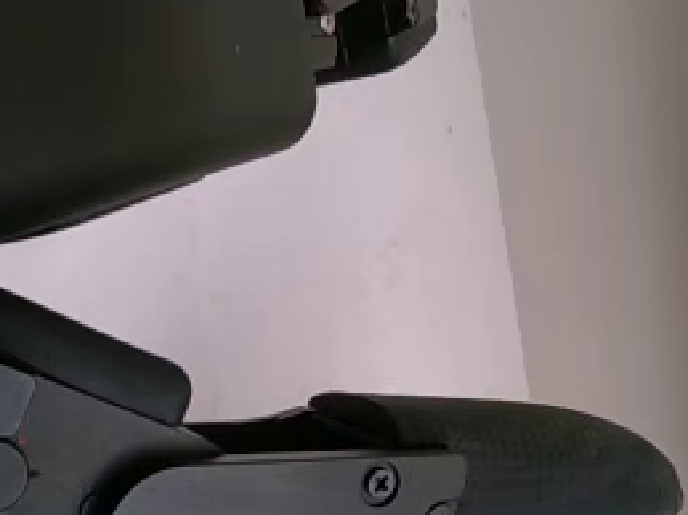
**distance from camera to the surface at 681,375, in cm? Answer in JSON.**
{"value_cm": 50.8}

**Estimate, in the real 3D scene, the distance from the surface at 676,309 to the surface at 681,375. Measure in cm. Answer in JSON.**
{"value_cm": 3.3}

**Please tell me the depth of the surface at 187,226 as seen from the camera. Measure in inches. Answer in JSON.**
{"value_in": 11.2}

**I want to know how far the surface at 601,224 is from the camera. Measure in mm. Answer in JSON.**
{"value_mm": 504}

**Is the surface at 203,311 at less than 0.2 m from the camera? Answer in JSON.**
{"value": false}

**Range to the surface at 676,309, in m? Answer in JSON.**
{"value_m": 0.500}

